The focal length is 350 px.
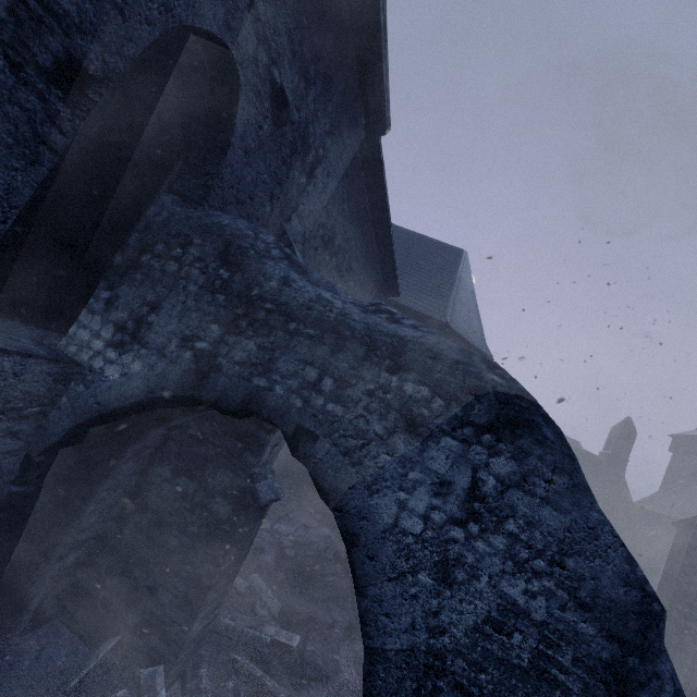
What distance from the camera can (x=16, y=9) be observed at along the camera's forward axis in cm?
166

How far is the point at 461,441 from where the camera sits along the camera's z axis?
1917 mm

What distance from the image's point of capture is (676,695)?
149 cm

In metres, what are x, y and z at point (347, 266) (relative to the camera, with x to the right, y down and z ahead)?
(-0.01, -1.87, 7.94)

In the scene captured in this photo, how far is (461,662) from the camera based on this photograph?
1611 mm

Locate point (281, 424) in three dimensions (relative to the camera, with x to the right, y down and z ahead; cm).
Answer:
(-42, 47, 219)

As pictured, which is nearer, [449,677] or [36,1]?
[449,677]

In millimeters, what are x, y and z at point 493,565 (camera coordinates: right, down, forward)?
(712, 1064, 1707)

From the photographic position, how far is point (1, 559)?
106 inches

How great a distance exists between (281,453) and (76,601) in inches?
230

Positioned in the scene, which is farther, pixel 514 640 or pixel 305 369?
pixel 305 369

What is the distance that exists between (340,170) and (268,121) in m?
1.83

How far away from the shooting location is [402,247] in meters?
16.0

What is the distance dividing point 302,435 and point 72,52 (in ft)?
8.16

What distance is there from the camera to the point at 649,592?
1.55 m

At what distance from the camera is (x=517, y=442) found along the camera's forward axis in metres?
1.84

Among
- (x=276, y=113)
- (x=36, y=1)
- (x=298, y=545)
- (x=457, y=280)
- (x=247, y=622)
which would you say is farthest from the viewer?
(x=457, y=280)

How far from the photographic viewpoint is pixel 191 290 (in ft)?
8.84

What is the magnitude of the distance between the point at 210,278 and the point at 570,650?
3011 millimetres

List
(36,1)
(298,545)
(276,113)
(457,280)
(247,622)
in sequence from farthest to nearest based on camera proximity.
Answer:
(457,280), (298,545), (247,622), (276,113), (36,1)

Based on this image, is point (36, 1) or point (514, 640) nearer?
point (514, 640)

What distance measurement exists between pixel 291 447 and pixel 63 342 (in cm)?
219

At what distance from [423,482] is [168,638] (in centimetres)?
342
